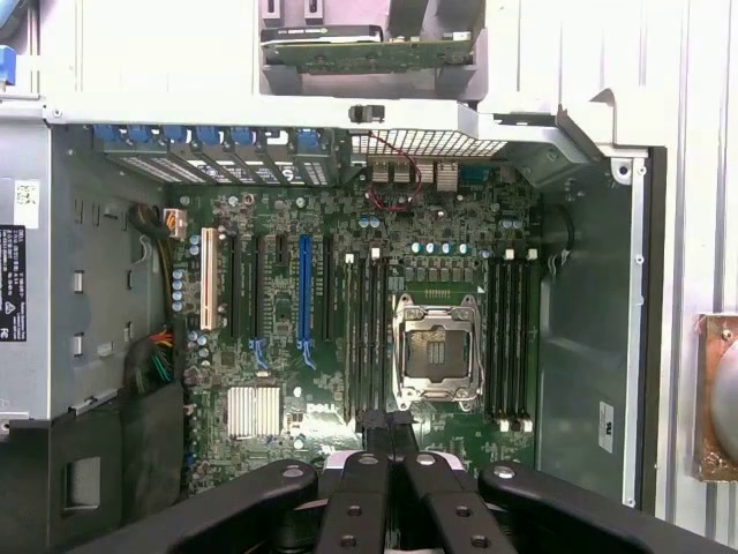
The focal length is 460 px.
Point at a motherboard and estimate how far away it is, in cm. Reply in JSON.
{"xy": [331, 305], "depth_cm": 40.0}
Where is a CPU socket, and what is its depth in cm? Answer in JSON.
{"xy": [436, 360], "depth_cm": 40.2}
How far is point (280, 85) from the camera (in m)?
0.401
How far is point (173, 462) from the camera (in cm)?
36.0
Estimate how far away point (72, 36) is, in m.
0.399
